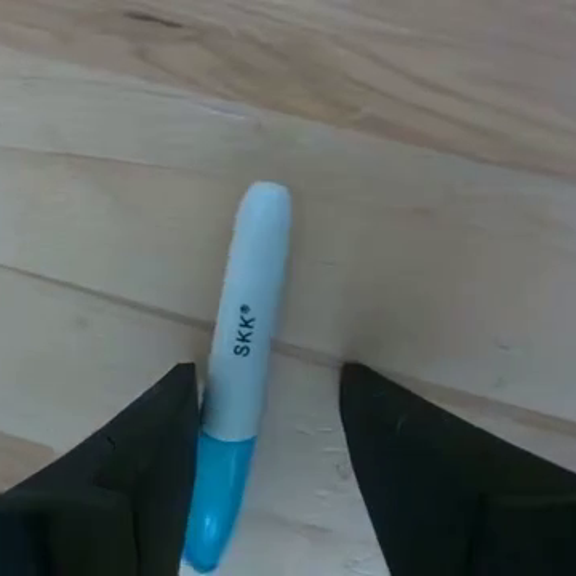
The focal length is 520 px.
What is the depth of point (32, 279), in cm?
9.4
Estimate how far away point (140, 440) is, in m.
0.071
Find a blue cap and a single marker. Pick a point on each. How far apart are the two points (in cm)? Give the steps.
Blue cap: pixel (223, 464), depth ≈ 9.3 cm
Single marker: pixel (239, 327), depth ≈ 8.8 cm
Gap across the image ≈ 2.5 cm
Depth gap = 9.3 - 8.8 = 0.5 cm
Total distance = sqrt(gap across the image^2 + depth gap^2) = sqrt(2.5^2 + 0.5^2) = 2.5 cm
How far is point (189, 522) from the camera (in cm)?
9.5
